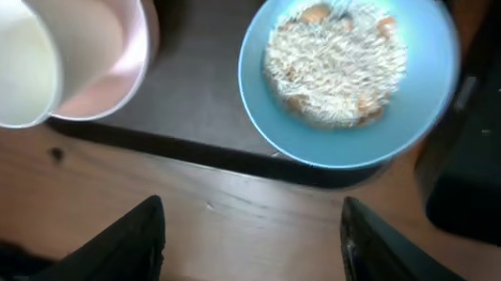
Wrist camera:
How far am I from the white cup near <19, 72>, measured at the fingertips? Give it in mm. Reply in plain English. Right now, the white cup near <19, 72> is 154 mm from the gripper tips.
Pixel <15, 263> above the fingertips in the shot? No.
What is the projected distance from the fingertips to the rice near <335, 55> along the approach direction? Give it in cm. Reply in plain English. The forward offset of the rice near <335, 55> from the gripper's fingertips along the tool axis is 14 cm.
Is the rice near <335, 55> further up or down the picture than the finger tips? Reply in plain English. In the picture, the rice near <335, 55> appears further up.
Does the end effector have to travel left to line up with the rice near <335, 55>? No.
